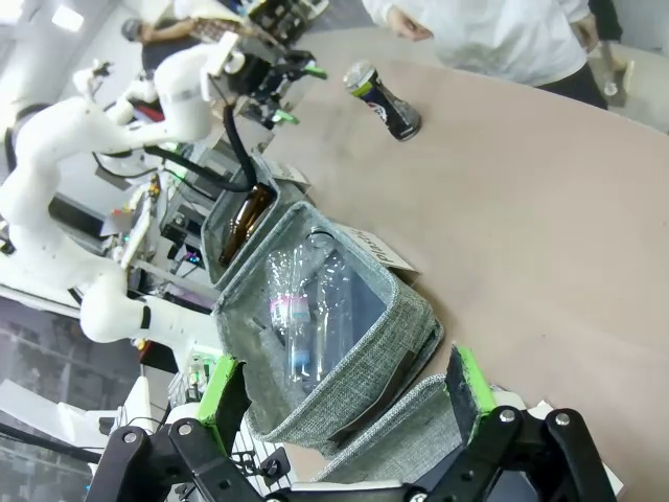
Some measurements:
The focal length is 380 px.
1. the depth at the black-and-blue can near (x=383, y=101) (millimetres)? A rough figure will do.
521
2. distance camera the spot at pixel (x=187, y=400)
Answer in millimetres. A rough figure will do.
897
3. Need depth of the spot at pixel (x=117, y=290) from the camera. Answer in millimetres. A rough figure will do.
812
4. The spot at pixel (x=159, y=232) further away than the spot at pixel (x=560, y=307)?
Yes
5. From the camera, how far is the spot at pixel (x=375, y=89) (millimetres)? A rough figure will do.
501
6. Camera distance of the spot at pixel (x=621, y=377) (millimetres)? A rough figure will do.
243
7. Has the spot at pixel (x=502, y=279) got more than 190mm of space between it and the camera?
Yes
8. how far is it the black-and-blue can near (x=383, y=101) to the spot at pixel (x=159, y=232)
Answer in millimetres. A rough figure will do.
2147
